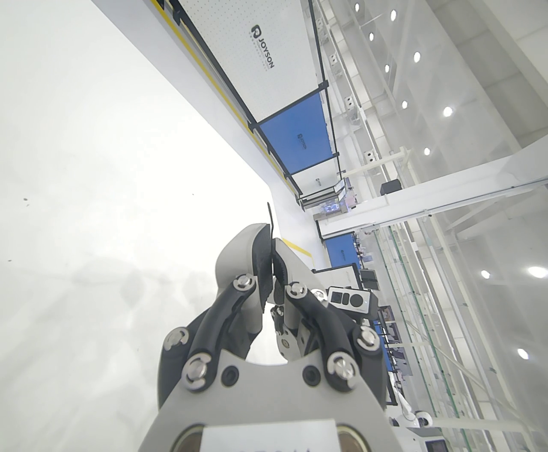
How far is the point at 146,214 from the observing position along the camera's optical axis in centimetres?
24.6

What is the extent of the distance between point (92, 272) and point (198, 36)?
223.2cm

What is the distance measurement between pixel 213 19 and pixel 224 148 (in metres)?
1.815

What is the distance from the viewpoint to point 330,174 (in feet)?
12.209

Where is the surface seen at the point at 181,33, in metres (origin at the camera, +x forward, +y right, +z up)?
(1.586, -0.758, 1.727)

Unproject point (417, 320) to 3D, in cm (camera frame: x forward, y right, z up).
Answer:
(479.7, 364.0, -204.6)

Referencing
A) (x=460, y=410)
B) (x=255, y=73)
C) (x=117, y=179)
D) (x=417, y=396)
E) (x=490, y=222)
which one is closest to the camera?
(x=117, y=179)

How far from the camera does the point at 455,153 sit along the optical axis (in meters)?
3.498

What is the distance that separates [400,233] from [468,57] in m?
3.537

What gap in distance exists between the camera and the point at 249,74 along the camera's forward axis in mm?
1881

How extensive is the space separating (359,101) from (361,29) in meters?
1.635

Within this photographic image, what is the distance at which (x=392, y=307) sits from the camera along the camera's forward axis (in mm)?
5036

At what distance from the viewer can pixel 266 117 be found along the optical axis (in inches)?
93.17

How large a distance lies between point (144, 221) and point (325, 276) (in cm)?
116.6

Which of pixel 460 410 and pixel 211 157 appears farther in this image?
pixel 460 410

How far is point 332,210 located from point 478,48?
326.4cm

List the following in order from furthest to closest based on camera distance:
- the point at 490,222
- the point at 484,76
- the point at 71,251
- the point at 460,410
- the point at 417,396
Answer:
the point at 417,396
the point at 460,410
the point at 490,222
the point at 484,76
the point at 71,251

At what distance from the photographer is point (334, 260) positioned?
15.890ft

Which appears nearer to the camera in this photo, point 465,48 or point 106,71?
point 106,71

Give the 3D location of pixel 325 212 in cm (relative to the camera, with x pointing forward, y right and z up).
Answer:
(476.4, 134.0, 64.3)

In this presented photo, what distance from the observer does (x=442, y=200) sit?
330.8 centimetres

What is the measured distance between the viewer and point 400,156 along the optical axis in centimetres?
458.3

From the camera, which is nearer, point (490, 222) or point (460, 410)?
point (490, 222)
